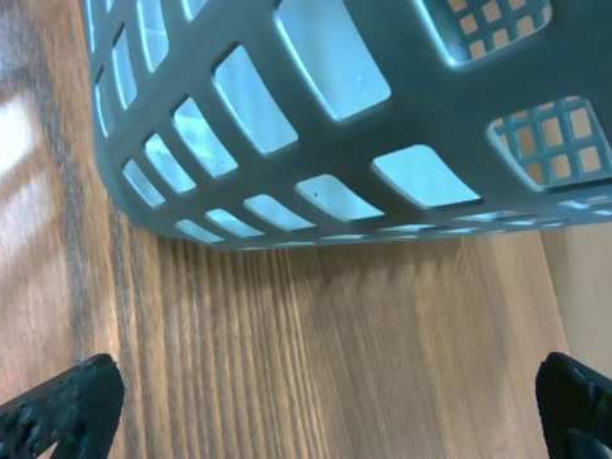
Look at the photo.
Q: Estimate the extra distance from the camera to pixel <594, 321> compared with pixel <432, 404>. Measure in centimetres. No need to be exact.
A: About 24 cm.
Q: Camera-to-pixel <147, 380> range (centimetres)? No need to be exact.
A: About 17 cm.
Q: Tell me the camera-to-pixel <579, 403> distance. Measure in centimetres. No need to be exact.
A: About 8 cm.
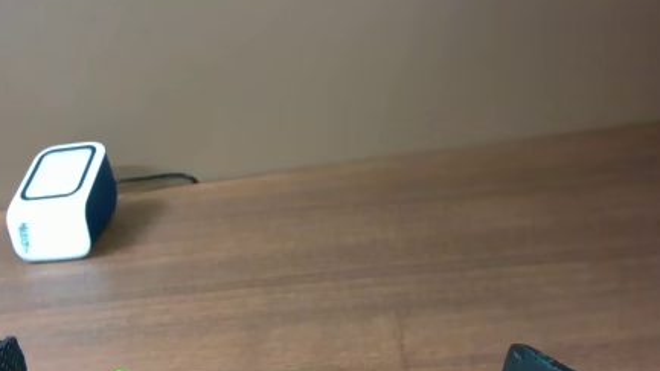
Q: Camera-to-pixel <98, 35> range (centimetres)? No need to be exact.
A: About 54 cm.
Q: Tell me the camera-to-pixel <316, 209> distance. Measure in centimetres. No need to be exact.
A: About 54 cm.
